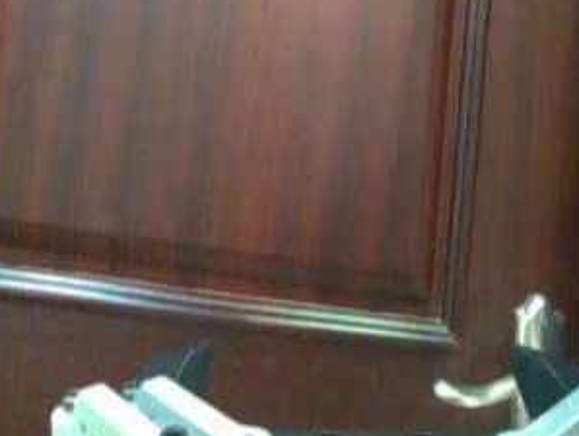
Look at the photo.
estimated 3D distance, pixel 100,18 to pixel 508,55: 34 cm
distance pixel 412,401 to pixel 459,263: 9 cm
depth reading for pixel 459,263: 52 cm
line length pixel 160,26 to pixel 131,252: 13 cm
